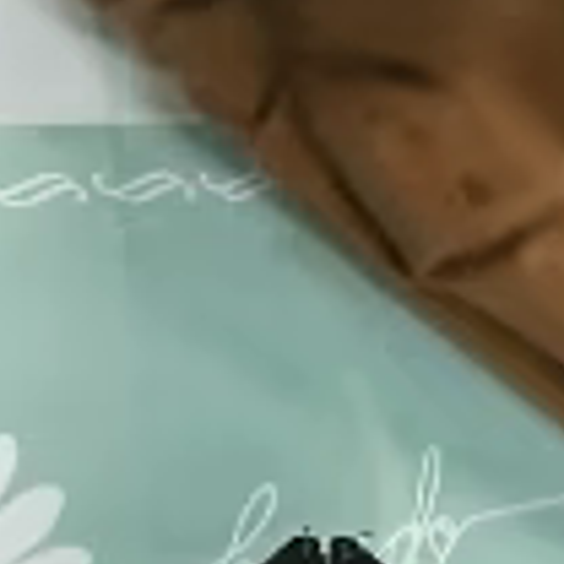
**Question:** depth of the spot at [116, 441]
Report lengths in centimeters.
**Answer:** 36.9 cm, roughly.

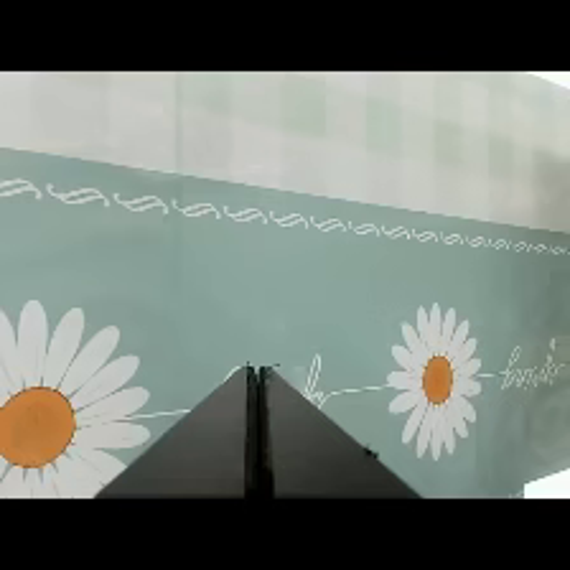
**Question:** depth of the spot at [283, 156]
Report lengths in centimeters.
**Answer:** 38.9 cm, roughly.

